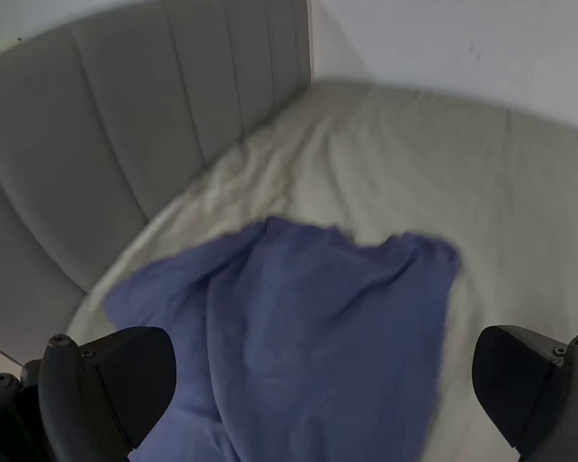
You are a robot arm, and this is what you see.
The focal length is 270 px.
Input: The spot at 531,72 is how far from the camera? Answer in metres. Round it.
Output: ~0.55 metres
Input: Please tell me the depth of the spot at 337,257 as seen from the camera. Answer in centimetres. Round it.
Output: ~33 centimetres
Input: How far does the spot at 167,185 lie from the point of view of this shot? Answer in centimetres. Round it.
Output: ~44 centimetres
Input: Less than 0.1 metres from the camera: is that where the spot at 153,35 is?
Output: No
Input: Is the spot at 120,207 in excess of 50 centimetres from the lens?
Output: No
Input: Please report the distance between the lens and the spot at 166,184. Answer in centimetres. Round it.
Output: ~43 centimetres
